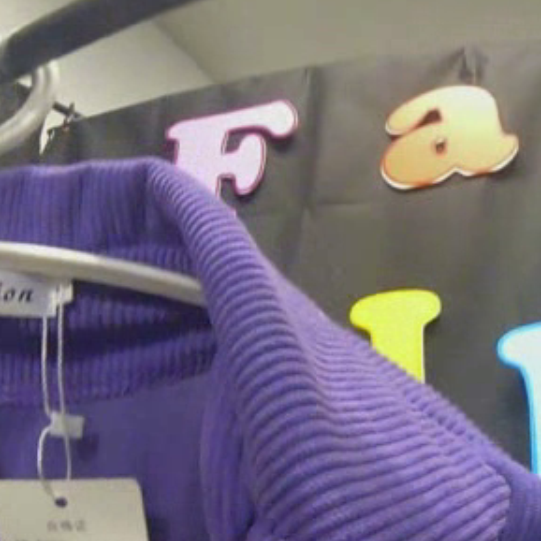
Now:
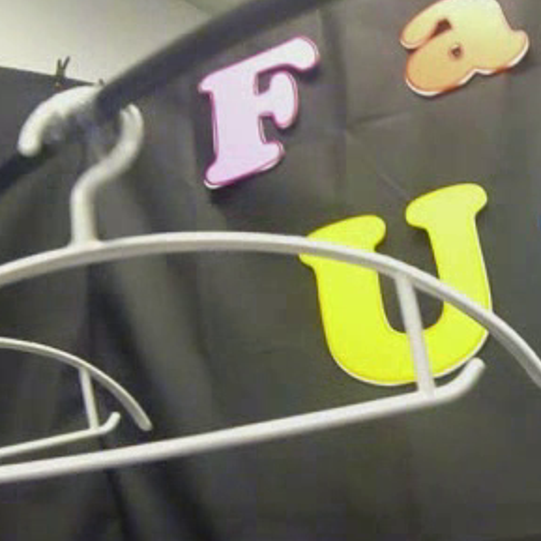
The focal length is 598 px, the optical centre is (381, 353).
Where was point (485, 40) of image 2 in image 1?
[473, 139]
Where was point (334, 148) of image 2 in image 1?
[289, 227]
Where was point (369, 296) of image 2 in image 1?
hidden
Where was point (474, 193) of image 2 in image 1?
[428, 302]
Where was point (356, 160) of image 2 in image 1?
[310, 244]
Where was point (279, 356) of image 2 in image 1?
hidden
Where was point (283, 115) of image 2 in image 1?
[245, 180]
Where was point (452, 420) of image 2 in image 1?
out of view
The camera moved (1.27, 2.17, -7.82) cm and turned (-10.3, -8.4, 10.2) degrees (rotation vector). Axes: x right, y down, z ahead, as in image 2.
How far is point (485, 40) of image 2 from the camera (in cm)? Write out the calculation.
In image 1: (473, 139)
Lens distortion: too large to triangulate
Estimated depth: about 89.0 cm
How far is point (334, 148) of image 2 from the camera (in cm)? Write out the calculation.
In image 1: (289, 227)
Lens distortion: too large to triangulate
Estimated depth: about 97.2 cm
